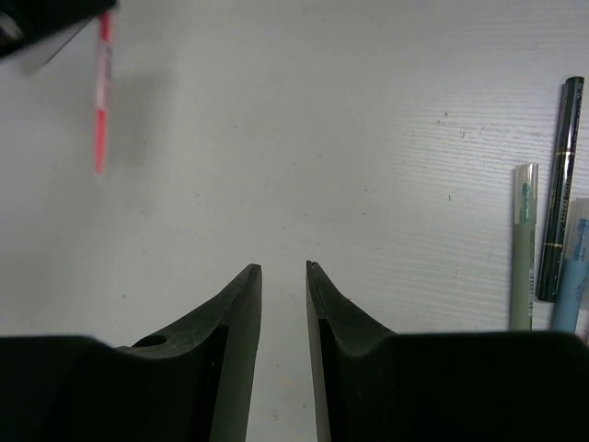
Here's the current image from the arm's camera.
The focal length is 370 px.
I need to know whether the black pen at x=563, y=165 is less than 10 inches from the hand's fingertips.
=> Yes
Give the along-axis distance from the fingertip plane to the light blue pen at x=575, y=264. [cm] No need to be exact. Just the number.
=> 4
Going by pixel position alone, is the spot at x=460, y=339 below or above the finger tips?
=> Below
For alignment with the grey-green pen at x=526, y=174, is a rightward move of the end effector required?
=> Yes
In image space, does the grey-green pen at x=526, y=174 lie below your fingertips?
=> No
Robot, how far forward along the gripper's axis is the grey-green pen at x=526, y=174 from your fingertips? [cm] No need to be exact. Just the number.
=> 9
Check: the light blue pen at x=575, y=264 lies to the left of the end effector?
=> No
